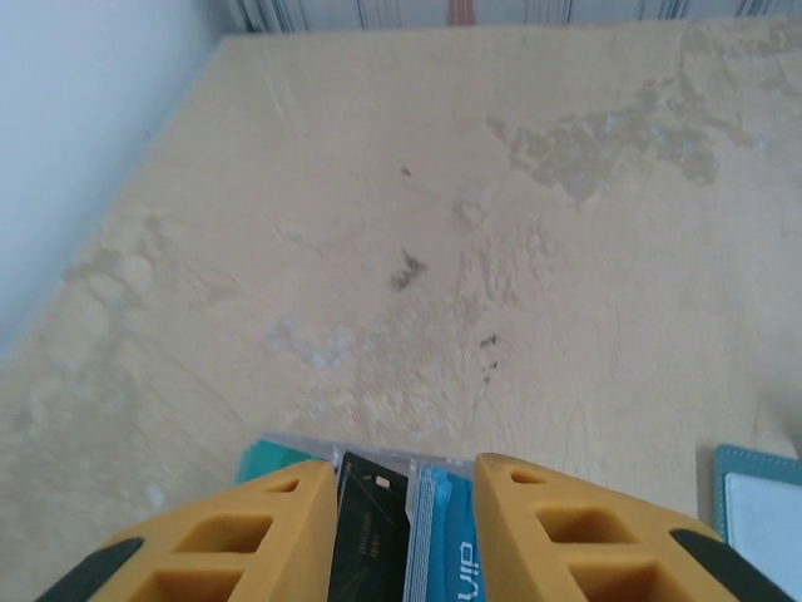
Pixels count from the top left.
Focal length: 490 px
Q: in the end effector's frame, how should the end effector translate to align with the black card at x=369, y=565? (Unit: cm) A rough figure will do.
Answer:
Left 1 centimeter / down 10 centimeters
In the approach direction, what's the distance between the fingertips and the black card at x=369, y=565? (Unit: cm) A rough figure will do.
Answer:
5 centimeters
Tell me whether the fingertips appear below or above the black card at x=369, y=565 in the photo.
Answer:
Above
